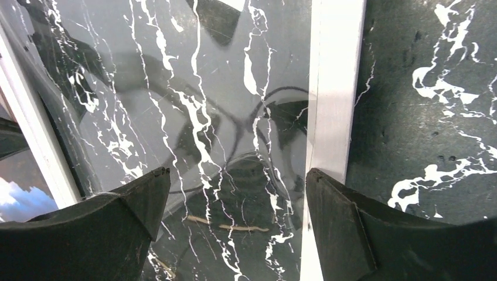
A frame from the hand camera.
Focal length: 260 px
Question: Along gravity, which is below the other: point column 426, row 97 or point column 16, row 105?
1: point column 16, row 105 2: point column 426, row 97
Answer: 2: point column 426, row 97

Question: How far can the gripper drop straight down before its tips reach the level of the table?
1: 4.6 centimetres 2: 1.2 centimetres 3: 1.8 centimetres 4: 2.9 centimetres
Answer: 1: 4.6 centimetres

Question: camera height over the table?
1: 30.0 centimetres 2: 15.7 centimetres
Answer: 2: 15.7 centimetres

